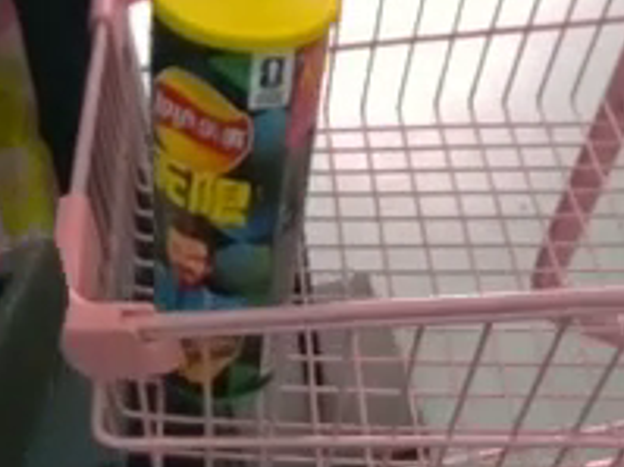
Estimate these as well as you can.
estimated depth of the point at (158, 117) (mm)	403
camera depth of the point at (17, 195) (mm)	687
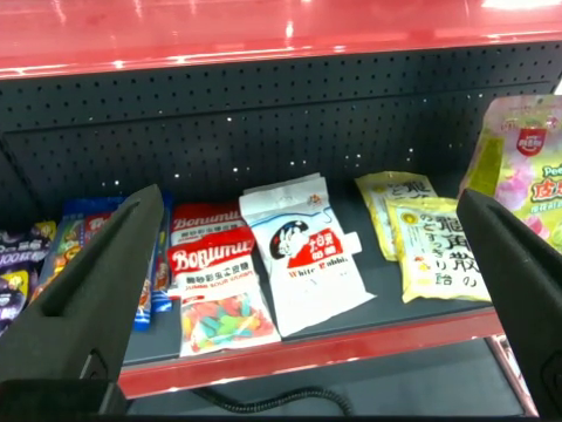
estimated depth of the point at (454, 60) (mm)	607
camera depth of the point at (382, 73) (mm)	601
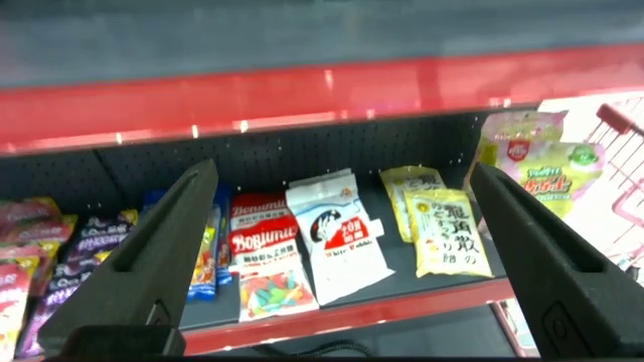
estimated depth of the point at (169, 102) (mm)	232
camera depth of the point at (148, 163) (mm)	650
